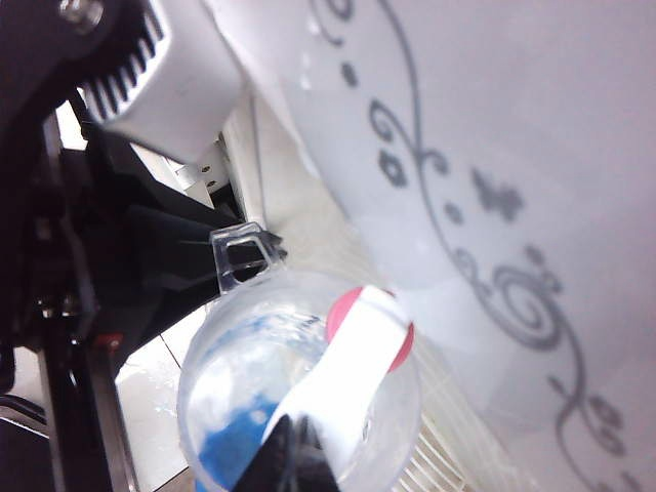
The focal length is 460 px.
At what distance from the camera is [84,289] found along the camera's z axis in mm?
124

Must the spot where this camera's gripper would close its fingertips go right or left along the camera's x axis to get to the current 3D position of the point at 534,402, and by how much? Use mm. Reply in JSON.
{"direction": "right", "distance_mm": 39}

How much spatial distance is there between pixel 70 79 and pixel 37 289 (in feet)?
0.211

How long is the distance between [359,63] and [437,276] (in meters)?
0.036

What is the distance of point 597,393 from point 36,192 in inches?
5.63

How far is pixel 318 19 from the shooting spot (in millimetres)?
65

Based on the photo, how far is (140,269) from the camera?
0.136 meters

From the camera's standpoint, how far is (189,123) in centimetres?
9.5

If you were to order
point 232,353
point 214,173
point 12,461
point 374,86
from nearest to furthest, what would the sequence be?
point 374,86 < point 232,353 < point 214,173 < point 12,461

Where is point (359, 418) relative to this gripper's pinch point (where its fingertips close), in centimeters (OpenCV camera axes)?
(1.4, 0.0, 0.4)

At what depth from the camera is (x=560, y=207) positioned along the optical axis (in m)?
0.047

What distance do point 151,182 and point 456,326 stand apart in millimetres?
123

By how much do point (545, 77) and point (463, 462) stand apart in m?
0.301

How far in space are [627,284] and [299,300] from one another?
0.120 metres

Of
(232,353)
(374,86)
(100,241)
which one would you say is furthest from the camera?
(232,353)

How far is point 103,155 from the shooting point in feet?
0.488

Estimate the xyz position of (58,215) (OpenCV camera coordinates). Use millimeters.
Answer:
(-79, -8, 134)

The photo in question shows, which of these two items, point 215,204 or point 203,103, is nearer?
point 203,103

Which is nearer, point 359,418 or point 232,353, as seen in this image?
point 359,418

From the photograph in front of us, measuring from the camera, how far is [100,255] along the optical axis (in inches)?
5.05

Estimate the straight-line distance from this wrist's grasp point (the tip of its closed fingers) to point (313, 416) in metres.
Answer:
0.005

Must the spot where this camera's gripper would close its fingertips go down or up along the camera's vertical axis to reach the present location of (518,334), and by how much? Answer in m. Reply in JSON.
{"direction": "up", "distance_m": 0.025}

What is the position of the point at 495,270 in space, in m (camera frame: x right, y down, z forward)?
(0.021, 0.003, 0.062)

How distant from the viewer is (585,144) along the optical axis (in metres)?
0.040

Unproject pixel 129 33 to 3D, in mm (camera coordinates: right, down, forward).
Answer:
(-34, -35, 79)

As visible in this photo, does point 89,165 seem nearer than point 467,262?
No

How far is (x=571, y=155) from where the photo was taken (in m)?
0.042
